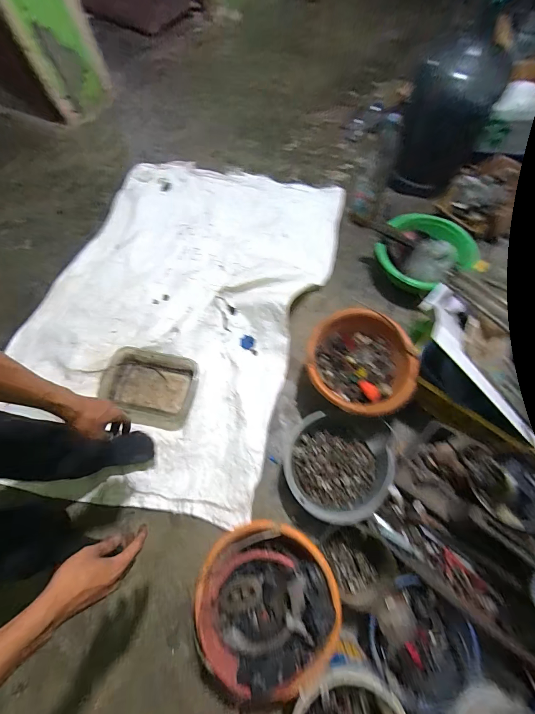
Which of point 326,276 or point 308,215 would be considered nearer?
point 326,276

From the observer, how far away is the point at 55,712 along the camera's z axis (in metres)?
0.66

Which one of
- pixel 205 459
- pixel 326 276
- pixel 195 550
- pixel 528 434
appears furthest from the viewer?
pixel 326 276

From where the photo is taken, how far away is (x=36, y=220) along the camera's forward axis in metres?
1.15

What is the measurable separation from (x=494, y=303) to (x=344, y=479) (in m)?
0.50

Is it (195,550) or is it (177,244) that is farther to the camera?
(177,244)

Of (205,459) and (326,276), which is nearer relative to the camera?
(205,459)

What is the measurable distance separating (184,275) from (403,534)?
36.48 inches

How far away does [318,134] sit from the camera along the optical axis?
1.32 meters

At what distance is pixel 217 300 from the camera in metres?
0.96

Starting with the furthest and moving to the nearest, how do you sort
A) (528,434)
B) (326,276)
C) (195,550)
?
1. (326,276)
2. (195,550)
3. (528,434)

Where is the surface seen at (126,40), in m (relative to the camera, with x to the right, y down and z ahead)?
(-0.715, -1.606, 1.625)

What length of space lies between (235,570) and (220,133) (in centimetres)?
143.8

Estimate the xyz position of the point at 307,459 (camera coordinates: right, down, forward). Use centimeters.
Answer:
(9.5, 24.6, 76.6)

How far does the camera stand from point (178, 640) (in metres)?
0.68

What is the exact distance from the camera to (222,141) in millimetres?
1265

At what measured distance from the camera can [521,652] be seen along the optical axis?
1.862 ft

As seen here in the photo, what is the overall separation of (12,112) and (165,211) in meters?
0.99

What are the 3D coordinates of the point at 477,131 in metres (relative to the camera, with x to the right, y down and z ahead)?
(0.687, -0.738, 1.047)

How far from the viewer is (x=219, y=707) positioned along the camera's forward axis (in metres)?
0.64

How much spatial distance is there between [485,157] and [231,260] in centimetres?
92.6

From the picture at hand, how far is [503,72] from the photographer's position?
0.89 meters

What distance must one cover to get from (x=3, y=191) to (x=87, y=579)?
58.30 inches
